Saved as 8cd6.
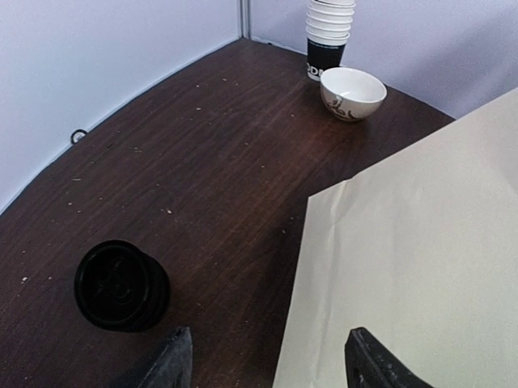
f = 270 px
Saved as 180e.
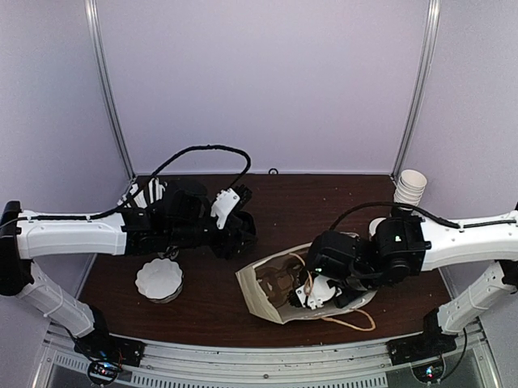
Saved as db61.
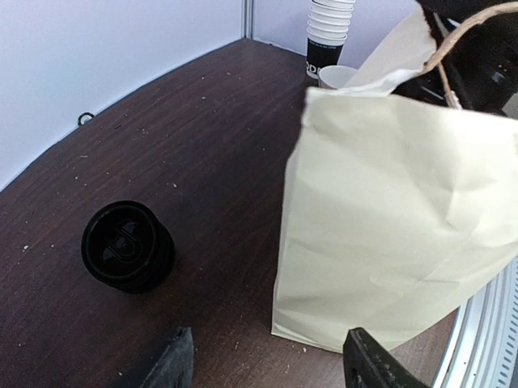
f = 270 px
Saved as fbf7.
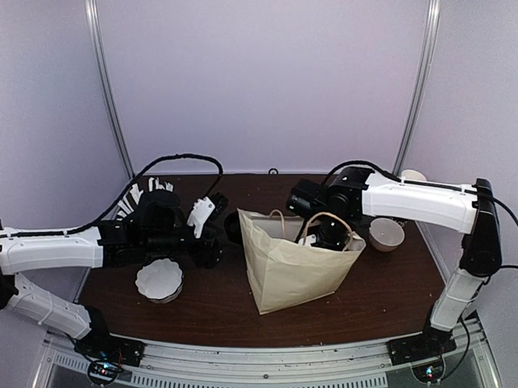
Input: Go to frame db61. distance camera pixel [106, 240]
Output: Maybe 9.9 inches.
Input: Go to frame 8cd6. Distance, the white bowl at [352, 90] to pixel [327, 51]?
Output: roughly 3.8 inches
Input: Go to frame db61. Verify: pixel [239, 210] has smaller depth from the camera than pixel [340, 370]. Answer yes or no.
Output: no
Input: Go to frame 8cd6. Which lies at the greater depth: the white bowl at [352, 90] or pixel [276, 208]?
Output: the white bowl at [352, 90]
